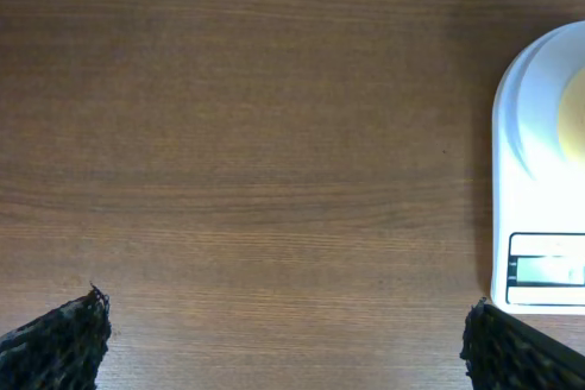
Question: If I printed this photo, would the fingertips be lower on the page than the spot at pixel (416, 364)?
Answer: No.

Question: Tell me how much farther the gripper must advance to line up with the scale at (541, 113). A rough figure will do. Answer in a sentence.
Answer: Along the gripper's pointing direction, the scale at (541, 113) lies ahead of the fingertips by 8 in.

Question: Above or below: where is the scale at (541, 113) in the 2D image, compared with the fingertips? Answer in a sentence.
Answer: The scale at (541, 113) appears above the fingertips in the 2D image.

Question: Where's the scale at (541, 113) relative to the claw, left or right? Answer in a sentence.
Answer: To bring the tool in line with the scale at (541, 113), nudge it right.

